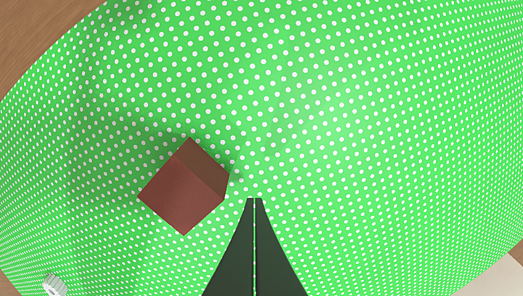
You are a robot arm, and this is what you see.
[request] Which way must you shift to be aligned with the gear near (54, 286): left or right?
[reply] Left
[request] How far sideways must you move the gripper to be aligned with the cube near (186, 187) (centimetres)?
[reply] 4.3cm to the left
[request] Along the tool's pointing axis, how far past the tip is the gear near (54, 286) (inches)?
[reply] 0.4in
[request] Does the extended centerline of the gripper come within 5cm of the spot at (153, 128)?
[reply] No
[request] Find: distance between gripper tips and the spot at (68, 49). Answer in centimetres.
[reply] 20.3cm
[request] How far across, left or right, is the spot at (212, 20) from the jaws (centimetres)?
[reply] 3.0cm to the left
